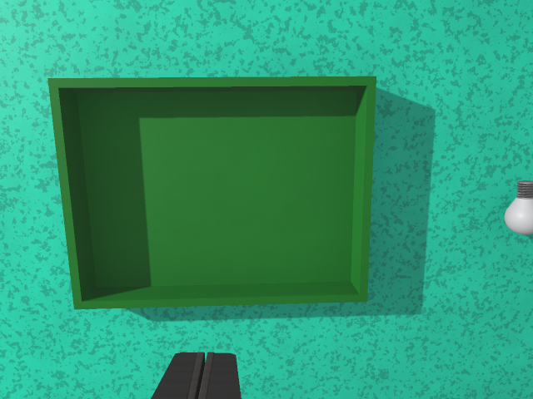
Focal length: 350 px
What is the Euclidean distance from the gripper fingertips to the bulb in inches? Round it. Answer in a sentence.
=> It's 12 inches.
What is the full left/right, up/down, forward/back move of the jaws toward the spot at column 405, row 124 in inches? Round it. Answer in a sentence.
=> You'd move 5 inches right, 1 inch up and 8 inches forward.
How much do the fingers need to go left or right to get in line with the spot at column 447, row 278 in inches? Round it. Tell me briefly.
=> 7 inches right, approximately.
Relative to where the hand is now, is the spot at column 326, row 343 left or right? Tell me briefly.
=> Right!
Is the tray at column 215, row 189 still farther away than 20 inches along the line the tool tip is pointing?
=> no
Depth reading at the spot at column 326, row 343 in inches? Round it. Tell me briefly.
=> Looks like 13 inches.
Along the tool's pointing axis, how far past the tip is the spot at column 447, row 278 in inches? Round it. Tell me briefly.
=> Around 7 inches to go.
